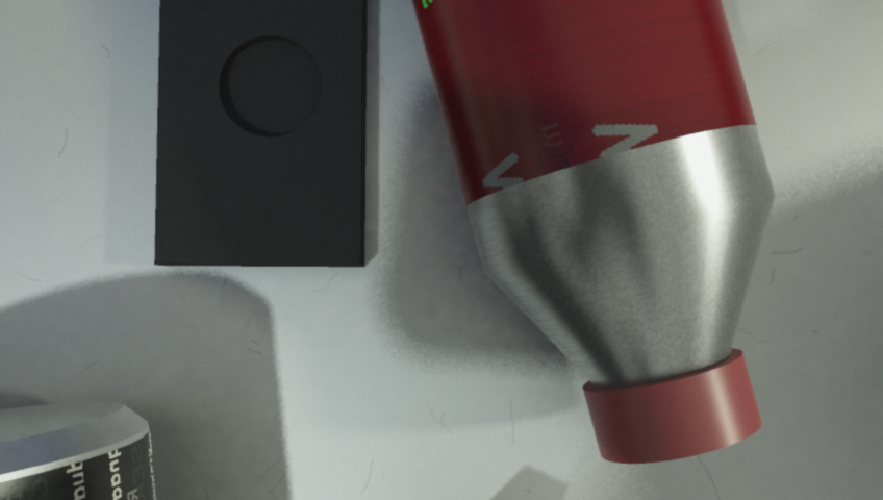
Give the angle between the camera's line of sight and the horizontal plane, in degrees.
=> around 87 deg
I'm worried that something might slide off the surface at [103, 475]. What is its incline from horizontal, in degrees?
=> around 70 deg
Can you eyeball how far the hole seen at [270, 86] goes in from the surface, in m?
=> around 0.004 m
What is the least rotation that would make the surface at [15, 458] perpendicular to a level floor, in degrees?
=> around 27 deg
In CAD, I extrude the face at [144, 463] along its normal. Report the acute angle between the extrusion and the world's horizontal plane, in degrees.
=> around 4 deg
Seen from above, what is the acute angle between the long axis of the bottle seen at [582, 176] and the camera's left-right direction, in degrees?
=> around 75 deg
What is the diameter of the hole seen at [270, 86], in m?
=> around 0.022 m
